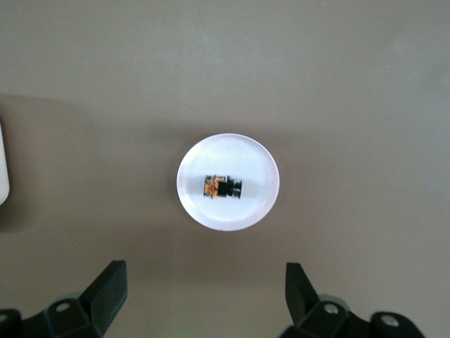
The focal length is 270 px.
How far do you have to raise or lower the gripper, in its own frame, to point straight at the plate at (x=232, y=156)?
The gripper should go 45 millimetres up.
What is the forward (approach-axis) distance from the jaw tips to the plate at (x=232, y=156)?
Roughly 338 millimetres ahead of the tips.
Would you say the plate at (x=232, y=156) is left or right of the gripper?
From what I can see, right.
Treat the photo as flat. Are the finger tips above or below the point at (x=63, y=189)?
The finger tips appear below the point at (x=63, y=189) in the photo.
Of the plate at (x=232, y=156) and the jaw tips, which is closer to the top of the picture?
The plate at (x=232, y=156) is closer to the top edge than the jaw tips.
